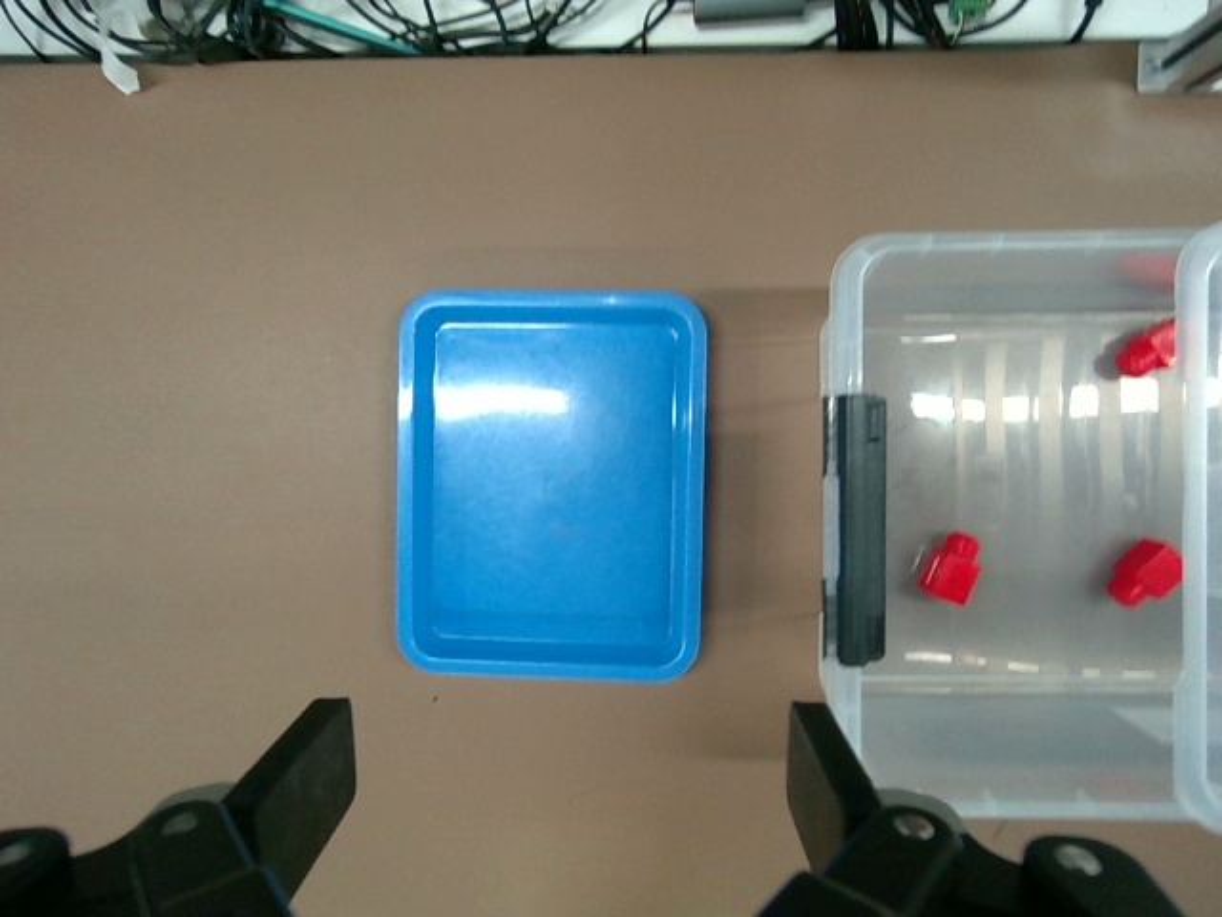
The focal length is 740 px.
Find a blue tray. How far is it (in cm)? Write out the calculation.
Position in the image: (554, 405)
Opposite edges: (548, 676), (553, 293)
Apparent size = √((553 - 548)² + (676 - 293)²) = 383 px
Actual size ≈ 32.7 cm
Depth = focal length · actual size / apparent size = 740 · 32.7 / 383 = 63.2 cm
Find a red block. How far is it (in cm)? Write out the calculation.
Position in the image: (951, 572)
Opposite edges: (939, 597), (970, 535)
Apparent size = √((970 - 939)² + (597 - 535)²) = 69 px
Actual size ≈ 5.8 cm
Depth = focal length · actual size / apparent size = 740 · 5.8 / 69 = 62.2 cm
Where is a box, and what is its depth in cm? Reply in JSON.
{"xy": [1041, 698], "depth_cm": 63.9}
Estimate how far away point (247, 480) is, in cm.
67.2
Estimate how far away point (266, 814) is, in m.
0.115
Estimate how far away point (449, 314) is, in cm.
64.2
